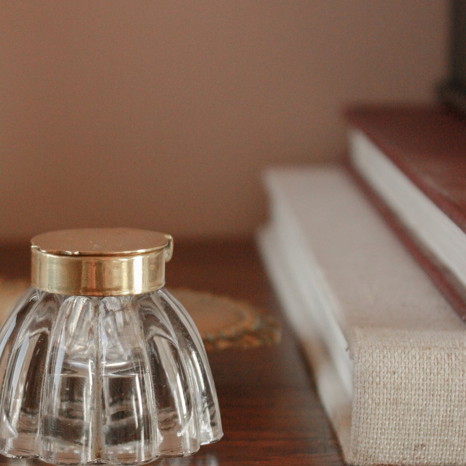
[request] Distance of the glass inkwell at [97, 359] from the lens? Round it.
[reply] 41 centimetres.
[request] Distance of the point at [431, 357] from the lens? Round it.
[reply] 41 centimetres.
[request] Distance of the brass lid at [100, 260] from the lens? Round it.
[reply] 40 centimetres.
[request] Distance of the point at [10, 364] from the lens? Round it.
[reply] 42 centimetres.
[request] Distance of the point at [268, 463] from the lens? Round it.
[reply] 42 centimetres.
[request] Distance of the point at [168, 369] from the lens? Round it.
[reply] 42 centimetres.
